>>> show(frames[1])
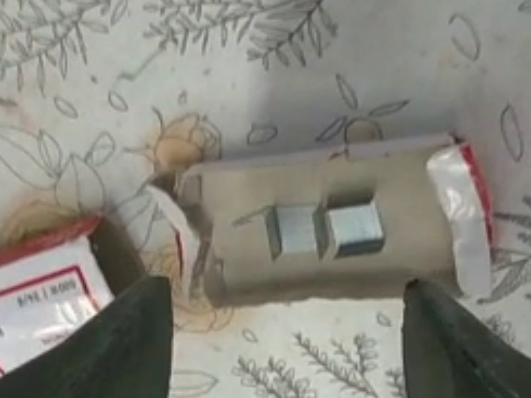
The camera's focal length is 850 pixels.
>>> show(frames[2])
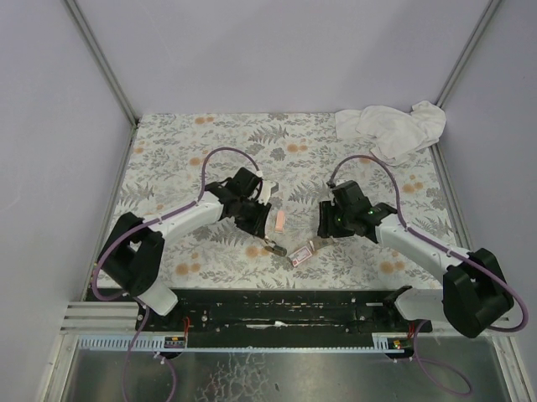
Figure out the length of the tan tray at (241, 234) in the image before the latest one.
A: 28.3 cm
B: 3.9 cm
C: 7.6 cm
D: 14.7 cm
C
